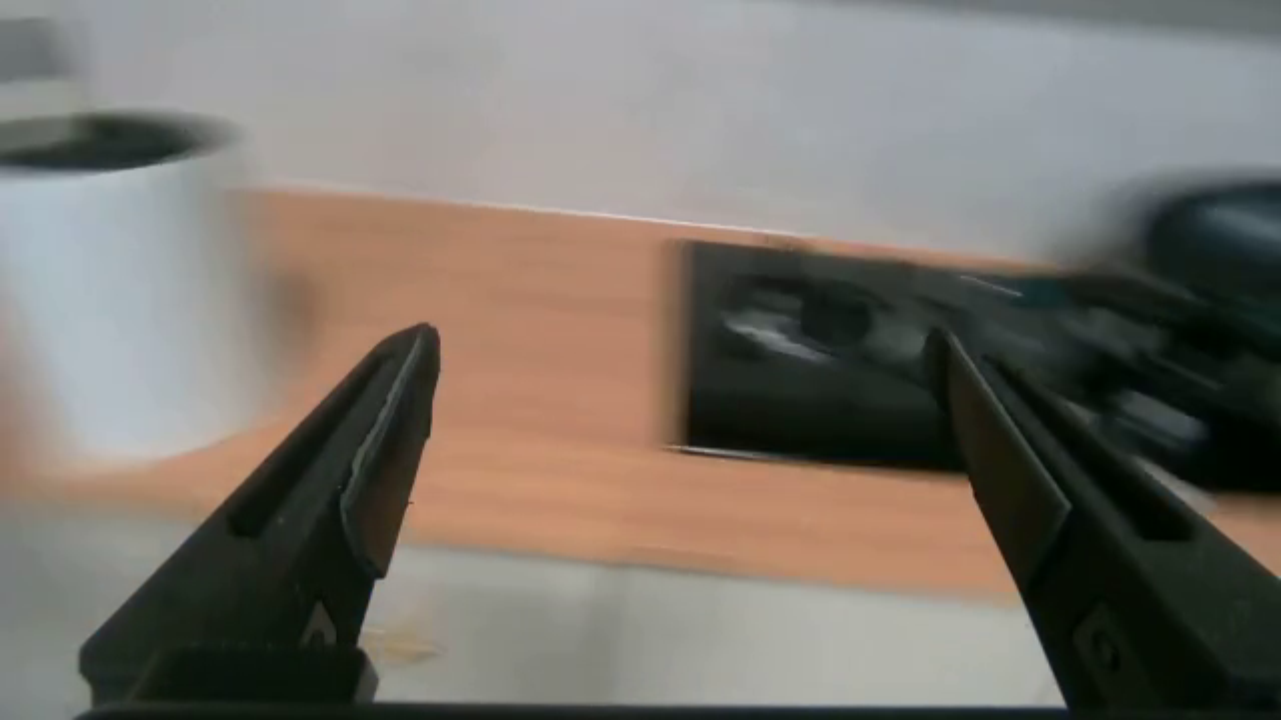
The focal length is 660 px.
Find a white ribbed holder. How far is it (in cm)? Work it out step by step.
Pixel: (135, 287)
Opposite edges: (95, 114), (169, 454)
Size in the image = sqrt((169 - 95)^2 + (454 - 114)^2) = 348 px
Physical size ≈ 22.1 cm
Depth = focal length * physical size / size in the image = 660 * 22.1 / 348 = 41.9 cm
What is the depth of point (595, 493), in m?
0.417
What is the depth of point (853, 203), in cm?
88.4
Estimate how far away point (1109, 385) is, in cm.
53.4
